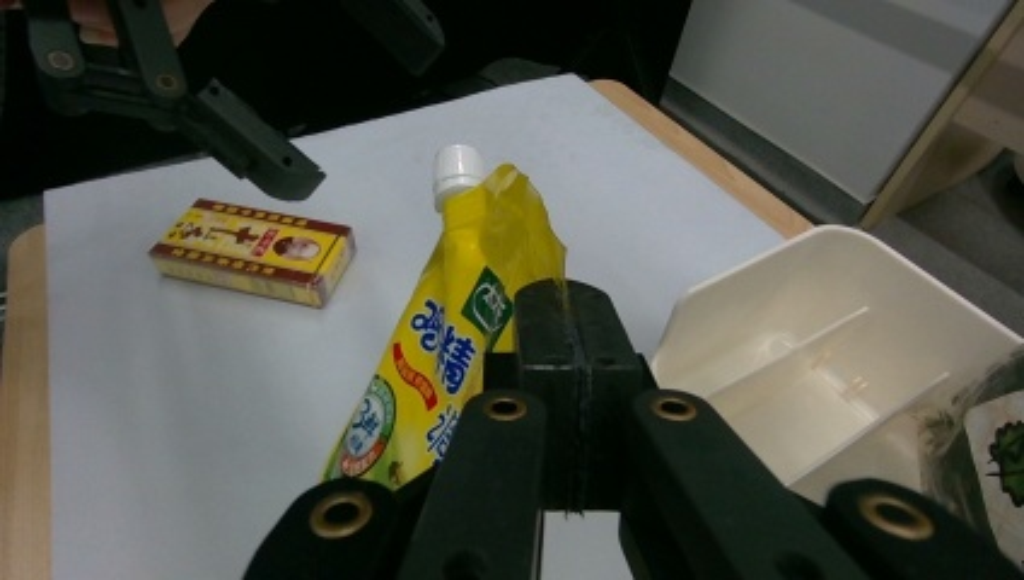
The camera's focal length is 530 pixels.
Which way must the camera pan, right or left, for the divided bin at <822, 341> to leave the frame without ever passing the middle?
left
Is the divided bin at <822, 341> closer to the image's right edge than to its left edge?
yes
